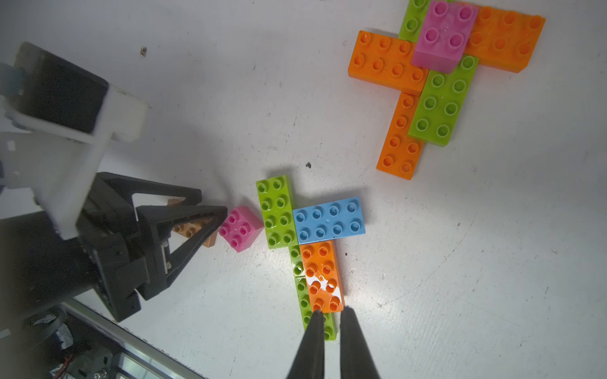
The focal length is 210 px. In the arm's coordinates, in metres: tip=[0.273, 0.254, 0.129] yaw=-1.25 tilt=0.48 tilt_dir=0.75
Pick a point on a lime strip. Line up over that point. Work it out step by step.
Lime strip: pixel (302, 294)
Going straight down, the gripper lands at: (339, 246)
Offset right in the image ≈ -0.036 m
Offset up in the image ≈ -0.045 m
Image right, in the arm's axes = (cos(yaw), sin(yaw)) = (cos(-1.25), sin(-1.25)) = (0.315, -0.949)
Image up, in the arm's axes = (-sin(yaw), cos(yaw)) = (0.949, 0.315)
Move = offset right * image right + offset up * image up = -0.036 * (0.315, -0.949) + (-0.045) * (0.949, 0.315) = (-0.054, 0.020) m
New position = tip + move = (0.273, 0.254) + (-0.054, 0.020) = (0.219, 0.274) m
Length of the move = sqrt((-0.054)^2 + 0.020^2) = 0.058 m
Already lined up (within 0.02 m)? 0.058 >= 0.02, so no
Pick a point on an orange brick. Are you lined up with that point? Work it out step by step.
Orange brick: pixel (322, 275)
Going straight down, the gripper lands at: (339, 246)
Offset right in the image ≈ -0.015 m
Offset up in the image ≈ -0.022 m
Image right, in the arm's axes = (cos(yaw), sin(yaw)) = (cos(-1.25), sin(-1.25)) = (0.315, -0.949)
Image up, in the arm's axes = (-sin(yaw), cos(yaw)) = (0.949, 0.315)
Move = offset right * image right + offset up * image up = -0.015 * (0.315, -0.949) + (-0.022) * (0.949, 0.315) = (-0.026, 0.007) m
New position = tip + move = (0.273, 0.254) + (-0.026, 0.007) = (0.247, 0.261) m
Length of the move = sqrt((-0.026)^2 + 0.007^2) = 0.027 m
Lined up (within 0.02 m)? 0.027 >= 0.02, so no
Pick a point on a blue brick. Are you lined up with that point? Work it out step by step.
Blue brick: pixel (328, 220)
Going straight down, the gripper lands at: (339, 246)
Offset right in the image ≈ -0.009 m
Offset up in the image ≈ 0.026 m
Image right, in the arm's axes = (cos(yaw), sin(yaw)) = (cos(-1.25), sin(-1.25)) = (0.315, -0.949)
Image up, in the arm's axes = (-sin(yaw), cos(yaw)) = (0.949, 0.315)
Move = offset right * image right + offset up * image up = -0.009 * (0.315, -0.949) + 0.026 * (0.949, 0.315) = (0.022, 0.017) m
New position = tip + move = (0.273, 0.254) + (0.022, 0.017) = (0.295, 0.271) m
Length of the move = sqrt(0.022^2 + 0.017^2) = 0.028 m
Lined up (within 0.02 m)? 0.028 >= 0.02, so no
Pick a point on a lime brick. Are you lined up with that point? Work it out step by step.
Lime brick: pixel (275, 213)
Going straight down, the gripper lands at: (339, 246)
Offset right in the image ≈ -0.060 m
Offset up in the image ≈ 0.029 m
Image right, in the arm's axes = (cos(yaw), sin(yaw)) = (cos(-1.25), sin(-1.25)) = (0.315, -0.949)
Image up, in the arm's axes = (-sin(yaw), cos(yaw)) = (0.949, 0.315)
Move = offset right * image right + offset up * image up = -0.060 * (0.315, -0.949) + 0.029 * (0.949, 0.315) = (0.009, 0.066) m
New position = tip + move = (0.273, 0.254) + (0.009, 0.066) = (0.282, 0.320) m
Length of the move = sqrt(0.009^2 + 0.066^2) = 0.067 m
Lined up (within 0.02 m)? 0.067 >= 0.02, so no
